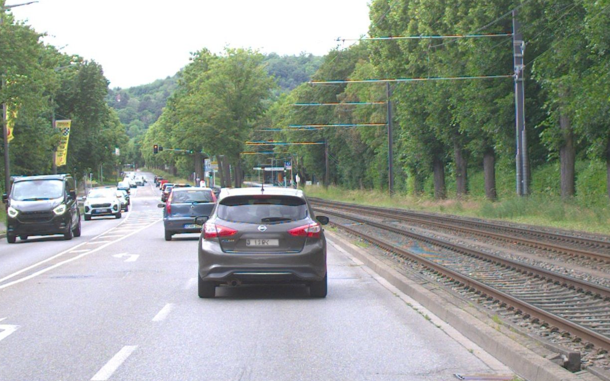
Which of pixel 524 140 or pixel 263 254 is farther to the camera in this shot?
pixel 524 140

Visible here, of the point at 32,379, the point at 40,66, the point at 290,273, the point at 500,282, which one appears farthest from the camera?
the point at 40,66

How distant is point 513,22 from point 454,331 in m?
56.3

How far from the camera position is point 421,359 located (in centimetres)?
1496

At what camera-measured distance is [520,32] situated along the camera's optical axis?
7087cm

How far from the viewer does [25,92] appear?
73568 millimetres

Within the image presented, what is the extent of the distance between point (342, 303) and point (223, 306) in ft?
5.14

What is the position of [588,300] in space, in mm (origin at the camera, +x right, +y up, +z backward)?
(3939, -1517, -23703)

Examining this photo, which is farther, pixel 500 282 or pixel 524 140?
pixel 524 140

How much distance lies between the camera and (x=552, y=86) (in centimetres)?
7476

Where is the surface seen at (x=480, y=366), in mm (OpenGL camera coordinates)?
(1492, -1483, -14476)

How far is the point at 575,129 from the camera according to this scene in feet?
218

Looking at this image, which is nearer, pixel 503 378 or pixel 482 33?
pixel 503 378

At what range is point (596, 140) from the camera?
71711mm

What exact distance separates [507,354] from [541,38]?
6290 centimetres

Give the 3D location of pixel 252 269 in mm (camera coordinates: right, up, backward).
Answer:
(-688, -1029, -22107)

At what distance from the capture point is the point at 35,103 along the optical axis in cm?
7586

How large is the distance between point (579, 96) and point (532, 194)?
4451mm

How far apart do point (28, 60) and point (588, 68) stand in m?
24.7

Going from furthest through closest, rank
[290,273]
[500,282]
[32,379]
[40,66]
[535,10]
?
[40,66]
[535,10]
[500,282]
[290,273]
[32,379]

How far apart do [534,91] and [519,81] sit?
9.20 feet

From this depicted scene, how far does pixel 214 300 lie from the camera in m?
22.7

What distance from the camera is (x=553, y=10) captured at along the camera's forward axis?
216ft
